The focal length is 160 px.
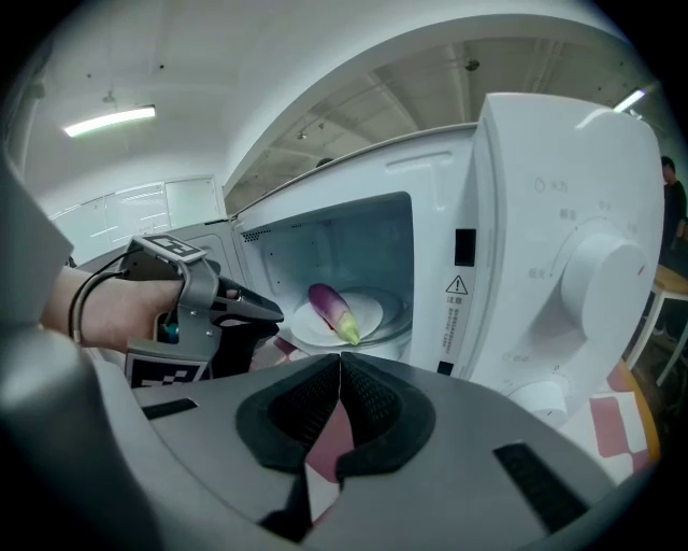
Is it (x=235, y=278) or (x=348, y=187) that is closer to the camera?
(x=348, y=187)

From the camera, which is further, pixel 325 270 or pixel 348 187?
pixel 325 270

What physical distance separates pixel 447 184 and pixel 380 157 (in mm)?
48

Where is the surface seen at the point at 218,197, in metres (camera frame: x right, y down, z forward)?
(-2.460, -1.518, 2.635)

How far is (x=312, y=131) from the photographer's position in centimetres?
317.3

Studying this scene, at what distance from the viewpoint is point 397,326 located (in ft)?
0.780

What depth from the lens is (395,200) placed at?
0.110 meters

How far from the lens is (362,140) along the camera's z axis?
12.799 ft

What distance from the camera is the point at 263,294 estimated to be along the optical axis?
12.23 inches

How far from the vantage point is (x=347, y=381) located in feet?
0.301

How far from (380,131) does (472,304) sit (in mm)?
5279

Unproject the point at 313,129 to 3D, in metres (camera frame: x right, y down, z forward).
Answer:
(-0.666, -3.397, 3.089)

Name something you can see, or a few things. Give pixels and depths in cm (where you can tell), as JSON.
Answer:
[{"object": "eggplant", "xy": [333, 313]}, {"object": "microwave", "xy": [559, 248]}, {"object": "white plate", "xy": [369, 315], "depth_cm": 27.3}]

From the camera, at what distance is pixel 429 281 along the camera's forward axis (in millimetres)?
103

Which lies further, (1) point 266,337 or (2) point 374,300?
(2) point 374,300

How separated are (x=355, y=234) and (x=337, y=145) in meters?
5.061

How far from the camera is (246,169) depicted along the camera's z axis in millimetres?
2189

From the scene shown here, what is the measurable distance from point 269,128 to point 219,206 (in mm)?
2179
